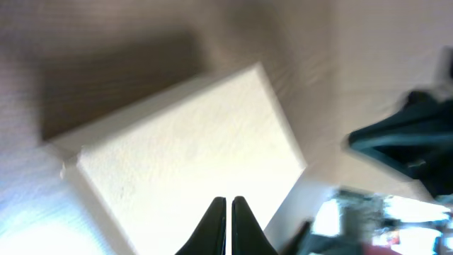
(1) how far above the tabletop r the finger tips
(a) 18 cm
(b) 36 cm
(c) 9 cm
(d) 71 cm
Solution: (a)
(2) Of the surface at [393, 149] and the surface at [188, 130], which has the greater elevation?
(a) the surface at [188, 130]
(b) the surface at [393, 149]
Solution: (b)
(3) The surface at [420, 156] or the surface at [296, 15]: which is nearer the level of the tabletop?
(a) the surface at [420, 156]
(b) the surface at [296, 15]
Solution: (b)
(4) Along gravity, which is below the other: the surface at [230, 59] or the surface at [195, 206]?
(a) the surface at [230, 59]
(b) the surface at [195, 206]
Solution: (a)
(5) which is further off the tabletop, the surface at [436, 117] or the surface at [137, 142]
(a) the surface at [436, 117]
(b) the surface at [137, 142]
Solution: (a)
